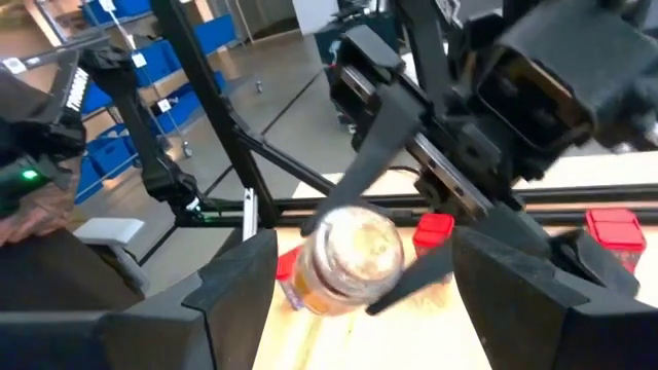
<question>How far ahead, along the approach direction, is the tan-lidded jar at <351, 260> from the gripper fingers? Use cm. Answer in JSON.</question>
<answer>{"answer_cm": 0.6}</answer>
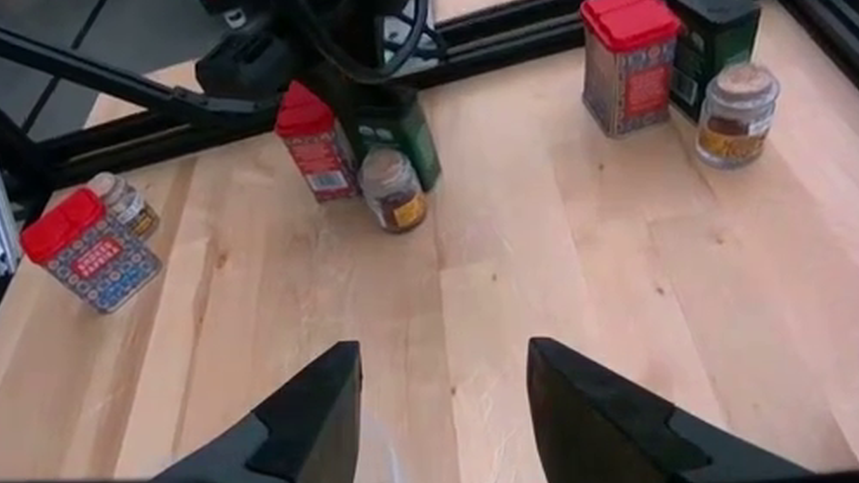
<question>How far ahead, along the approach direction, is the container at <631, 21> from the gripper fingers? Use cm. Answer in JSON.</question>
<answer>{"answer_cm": 30.6}</answer>
